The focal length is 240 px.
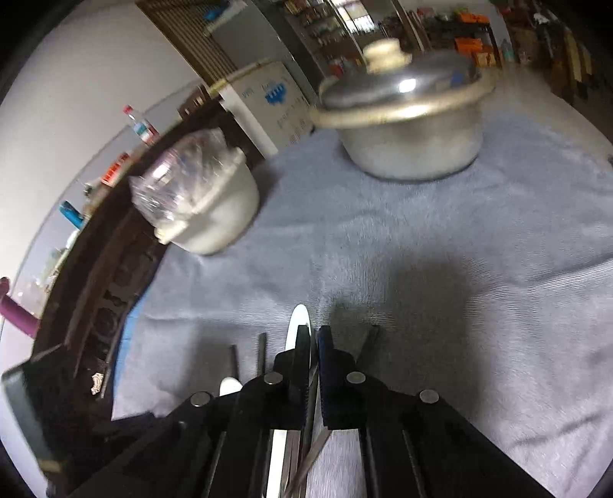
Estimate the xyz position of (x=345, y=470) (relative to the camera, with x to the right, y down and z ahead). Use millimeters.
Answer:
(22, 130, 110)

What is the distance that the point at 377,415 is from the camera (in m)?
0.06

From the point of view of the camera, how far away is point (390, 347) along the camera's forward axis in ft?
0.48

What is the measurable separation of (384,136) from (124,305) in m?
0.53

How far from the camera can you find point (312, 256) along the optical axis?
0.23 m

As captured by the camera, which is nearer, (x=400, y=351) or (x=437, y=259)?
(x=400, y=351)

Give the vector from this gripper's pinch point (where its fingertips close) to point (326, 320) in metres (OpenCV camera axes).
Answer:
(0.011, 0.003, 0.054)

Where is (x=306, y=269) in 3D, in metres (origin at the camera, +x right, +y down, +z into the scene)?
(-0.004, -0.001, 0.223)

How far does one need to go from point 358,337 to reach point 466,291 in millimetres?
86

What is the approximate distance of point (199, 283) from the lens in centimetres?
30.6

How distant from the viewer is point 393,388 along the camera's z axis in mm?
130

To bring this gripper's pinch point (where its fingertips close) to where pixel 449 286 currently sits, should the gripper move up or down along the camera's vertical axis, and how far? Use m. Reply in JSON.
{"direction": "up", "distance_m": 0.025}

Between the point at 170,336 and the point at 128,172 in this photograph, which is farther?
the point at 128,172

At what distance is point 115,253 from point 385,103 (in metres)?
0.51

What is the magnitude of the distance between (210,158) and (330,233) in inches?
7.18

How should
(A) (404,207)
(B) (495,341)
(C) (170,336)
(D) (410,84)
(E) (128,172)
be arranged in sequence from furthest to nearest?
1. (E) (128,172)
2. (C) (170,336)
3. (A) (404,207)
4. (D) (410,84)
5. (B) (495,341)

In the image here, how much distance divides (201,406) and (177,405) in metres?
0.21

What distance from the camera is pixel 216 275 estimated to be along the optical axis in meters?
0.29

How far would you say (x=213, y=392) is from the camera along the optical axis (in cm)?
19.3

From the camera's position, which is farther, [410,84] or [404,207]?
[404,207]

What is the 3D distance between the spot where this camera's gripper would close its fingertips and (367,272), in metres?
0.08

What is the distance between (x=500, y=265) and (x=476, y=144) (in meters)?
0.13

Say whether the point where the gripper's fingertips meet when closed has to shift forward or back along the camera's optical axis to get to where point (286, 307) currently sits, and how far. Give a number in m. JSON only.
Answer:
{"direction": "forward", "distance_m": 0.080}

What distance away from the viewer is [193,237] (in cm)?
27.3

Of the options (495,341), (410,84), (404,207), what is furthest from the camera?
(404,207)

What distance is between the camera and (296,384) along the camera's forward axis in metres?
0.08

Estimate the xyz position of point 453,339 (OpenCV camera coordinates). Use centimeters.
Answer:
(9.2, 4.5, 12.8)
